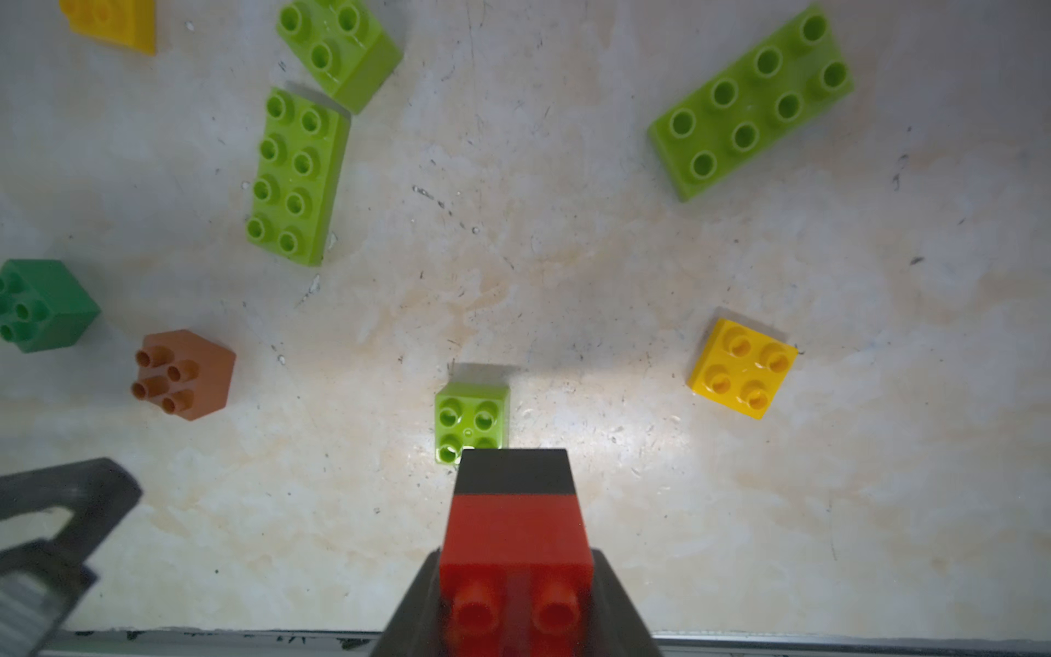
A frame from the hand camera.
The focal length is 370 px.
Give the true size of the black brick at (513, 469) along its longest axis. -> 2.9 cm.
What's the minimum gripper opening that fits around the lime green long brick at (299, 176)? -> 3.5 cm.
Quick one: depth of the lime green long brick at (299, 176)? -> 16.0 cm.
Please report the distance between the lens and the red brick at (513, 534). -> 7.7 cm.
